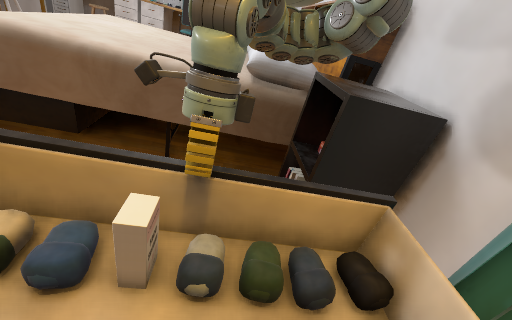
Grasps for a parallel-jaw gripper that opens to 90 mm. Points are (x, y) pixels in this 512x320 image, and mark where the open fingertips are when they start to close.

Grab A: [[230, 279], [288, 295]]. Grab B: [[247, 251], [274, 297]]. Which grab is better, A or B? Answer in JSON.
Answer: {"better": "A", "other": "too_narrow"}

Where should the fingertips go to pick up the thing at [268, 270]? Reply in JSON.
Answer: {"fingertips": [[234, 267], [285, 276]]}

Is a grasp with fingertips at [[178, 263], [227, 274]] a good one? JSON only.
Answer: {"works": true}

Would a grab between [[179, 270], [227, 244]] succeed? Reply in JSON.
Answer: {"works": false, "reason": "finger_hits_object"}

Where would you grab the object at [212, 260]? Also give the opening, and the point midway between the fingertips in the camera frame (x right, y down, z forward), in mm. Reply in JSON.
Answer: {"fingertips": [[175, 262], [228, 270]], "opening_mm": 77, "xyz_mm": [-77, 153, 330]}

